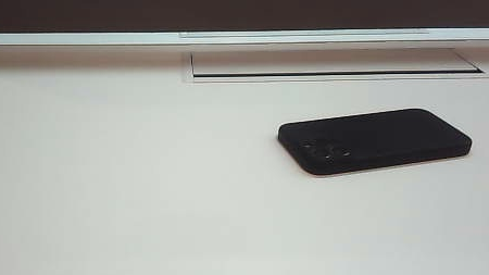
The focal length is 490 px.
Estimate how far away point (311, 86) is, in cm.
60.0
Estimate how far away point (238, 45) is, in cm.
73.5
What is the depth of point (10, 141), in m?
0.480
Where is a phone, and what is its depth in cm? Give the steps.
Pixel: (342, 145)
Endpoints: (288, 151), (459, 130)
Apparent size = sqrt((459 - 288)^2 + (151 - 130)^2) = 172 px
Physical size ≈ 16.8 cm
Depth = focal length * physical size / apparent size = 490 * 16.8 / 172 = 47.9 cm
